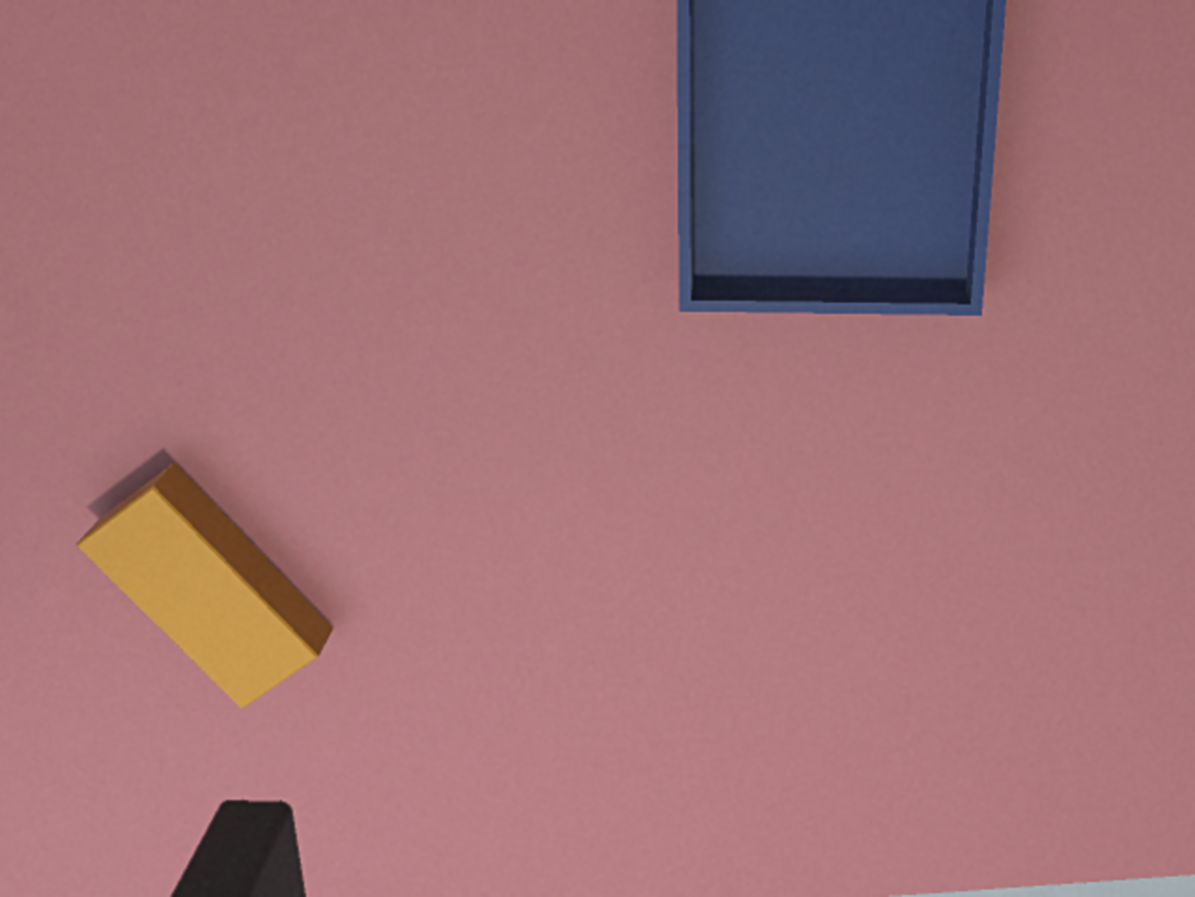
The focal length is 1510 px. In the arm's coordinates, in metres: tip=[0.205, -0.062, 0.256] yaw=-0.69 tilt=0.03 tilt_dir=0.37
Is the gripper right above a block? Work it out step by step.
Block: pixel (206, 585)
Where the gripper would land: (769, 86)
Error right in the picture ≈ -0.160 m
Error up in the picture ≈ -0.137 m
Picture right, in the arm's axes = (cos(yaw), sin(yaw)) = (cos(-0.69), sin(-0.69)) = (0.771, -0.637)
Picture up, in the arm's axes = (-sin(yaw), cos(yaw)) = (0.637, 0.771)
Move = error right × picture right + error up × picture up = -0.160 × (0.771, -0.637) + (-0.137) × (0.637, 0.771) = (-0.211, -0.004) m
Goal = tip + move = (0.205, -0.062) + (-0.211, -0.004) = (-0.006, -0.066) m
Length of the move = √((-0.211)² + (-0.004)²) = 0.211 m
Lined up (within 0.02 m)? 0.211 ≥ 0.02, so no
